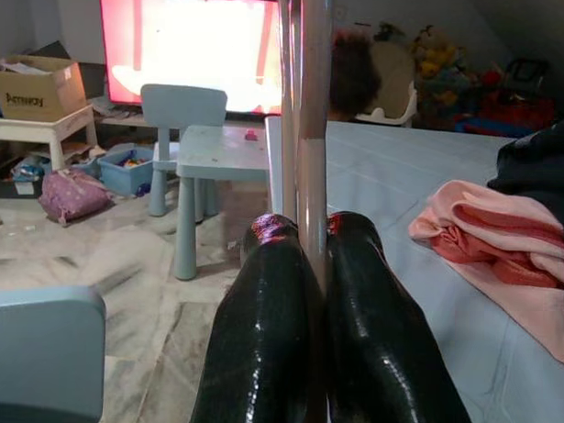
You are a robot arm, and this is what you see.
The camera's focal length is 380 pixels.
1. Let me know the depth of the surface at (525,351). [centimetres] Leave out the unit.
20.9
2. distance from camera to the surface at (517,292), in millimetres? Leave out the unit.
246
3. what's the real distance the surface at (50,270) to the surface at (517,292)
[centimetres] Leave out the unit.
149.3
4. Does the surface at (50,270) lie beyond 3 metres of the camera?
No
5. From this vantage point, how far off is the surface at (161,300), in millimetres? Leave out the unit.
1258
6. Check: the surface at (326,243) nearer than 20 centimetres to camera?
Yes
